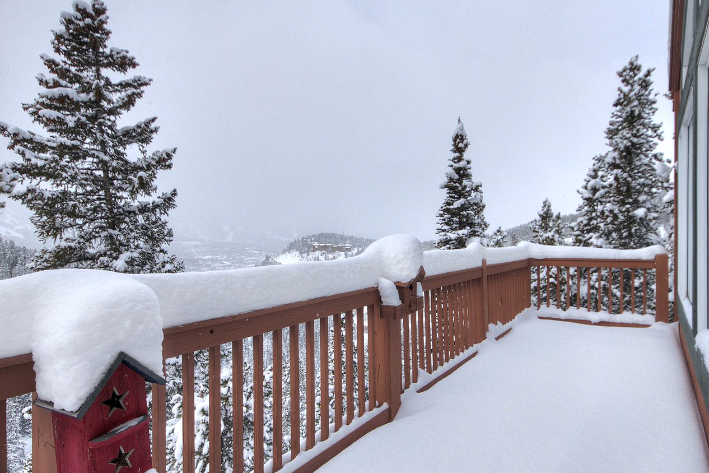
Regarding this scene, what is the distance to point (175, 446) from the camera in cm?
330

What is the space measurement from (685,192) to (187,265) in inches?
399

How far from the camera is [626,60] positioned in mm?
12164

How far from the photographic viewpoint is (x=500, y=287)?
400 centimetres

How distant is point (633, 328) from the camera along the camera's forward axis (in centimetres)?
410

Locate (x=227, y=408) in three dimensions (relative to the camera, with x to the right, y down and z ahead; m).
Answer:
(-1.55, 2.11, 4.43)

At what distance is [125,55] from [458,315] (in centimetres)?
1133

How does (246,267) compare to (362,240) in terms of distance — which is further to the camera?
(362,240)

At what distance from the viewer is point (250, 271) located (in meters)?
1.39

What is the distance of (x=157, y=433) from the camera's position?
1177 millimetres

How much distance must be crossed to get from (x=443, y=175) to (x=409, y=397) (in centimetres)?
1250

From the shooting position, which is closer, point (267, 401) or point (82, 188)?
point (267, 401)

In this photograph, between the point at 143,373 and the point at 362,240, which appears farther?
the point at 362,240

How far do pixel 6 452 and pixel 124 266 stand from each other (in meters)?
8.09

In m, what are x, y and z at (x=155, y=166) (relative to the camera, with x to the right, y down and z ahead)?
(-5.25, -1.86, 9.45)

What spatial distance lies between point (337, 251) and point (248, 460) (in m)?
3.07

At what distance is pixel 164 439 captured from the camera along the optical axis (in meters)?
1.21

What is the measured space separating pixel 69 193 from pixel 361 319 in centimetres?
946

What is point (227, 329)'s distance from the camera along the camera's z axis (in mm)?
1330

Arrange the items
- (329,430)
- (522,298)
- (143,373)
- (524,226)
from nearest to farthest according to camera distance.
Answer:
1. (143,373)
2. (329,430)
3. (522,298)
4. (524,226)

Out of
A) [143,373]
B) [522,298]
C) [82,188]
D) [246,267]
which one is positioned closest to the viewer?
[143,373]

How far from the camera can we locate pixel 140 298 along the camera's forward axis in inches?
34.2

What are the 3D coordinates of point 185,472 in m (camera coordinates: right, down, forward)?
(-0.59, 0.82, 1.27)
